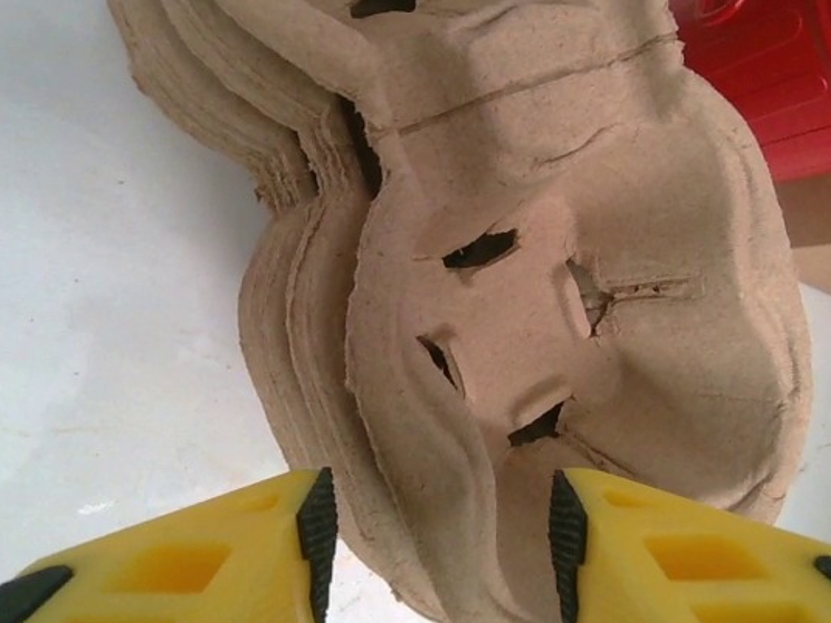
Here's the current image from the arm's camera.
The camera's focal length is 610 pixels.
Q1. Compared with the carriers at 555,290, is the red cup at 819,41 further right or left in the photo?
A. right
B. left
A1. A

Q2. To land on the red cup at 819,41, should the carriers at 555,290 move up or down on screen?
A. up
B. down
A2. A

